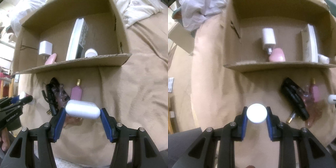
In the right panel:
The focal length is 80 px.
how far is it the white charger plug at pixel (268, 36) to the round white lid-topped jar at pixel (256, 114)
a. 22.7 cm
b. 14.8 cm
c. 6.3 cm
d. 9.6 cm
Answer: b. 14.8 cm
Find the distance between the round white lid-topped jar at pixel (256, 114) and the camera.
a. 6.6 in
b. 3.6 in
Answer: b. 3.6 in
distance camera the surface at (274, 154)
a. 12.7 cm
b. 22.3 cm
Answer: a. 12.7 cm
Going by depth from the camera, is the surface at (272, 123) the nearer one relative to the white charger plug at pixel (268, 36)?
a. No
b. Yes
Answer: b. Yes
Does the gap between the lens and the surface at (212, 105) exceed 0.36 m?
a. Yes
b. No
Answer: b. No
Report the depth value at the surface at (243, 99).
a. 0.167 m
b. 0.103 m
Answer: a. 0.167 m
